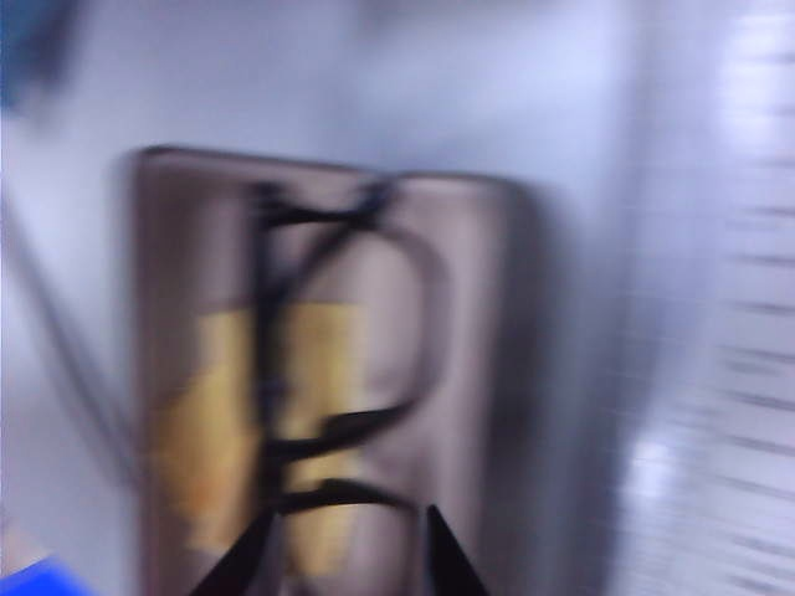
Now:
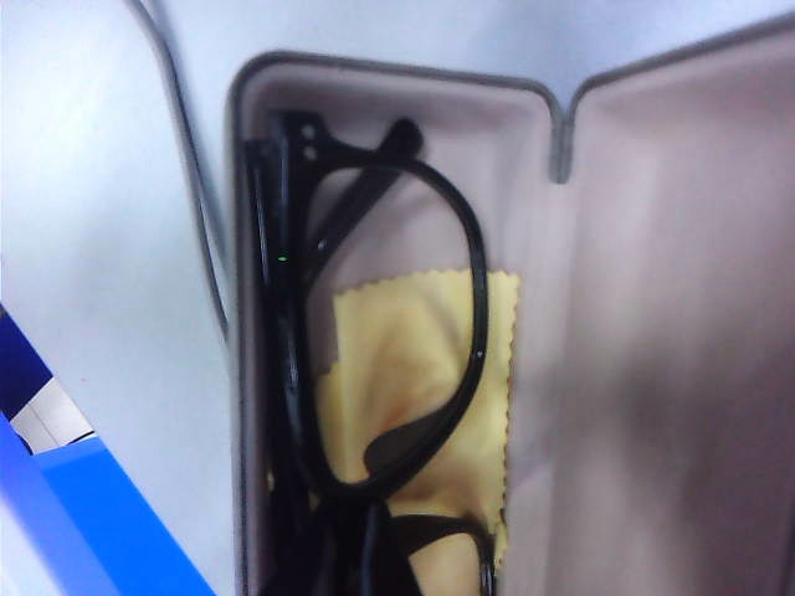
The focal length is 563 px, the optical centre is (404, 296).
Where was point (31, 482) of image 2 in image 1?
out of view
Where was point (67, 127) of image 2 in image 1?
out of view
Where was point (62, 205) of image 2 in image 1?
out of view
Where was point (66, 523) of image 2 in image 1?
out of view
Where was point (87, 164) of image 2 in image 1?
out of view
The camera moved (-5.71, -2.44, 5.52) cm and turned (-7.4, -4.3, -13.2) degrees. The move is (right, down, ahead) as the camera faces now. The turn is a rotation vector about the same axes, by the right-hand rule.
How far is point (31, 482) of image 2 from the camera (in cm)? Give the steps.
In image 1: out of view, so can't triangulate
Depth ~ 29.2 cm
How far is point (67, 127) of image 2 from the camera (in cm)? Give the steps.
In image 1: out of view, so can't triangulate
Depth ~ 20.1 cm
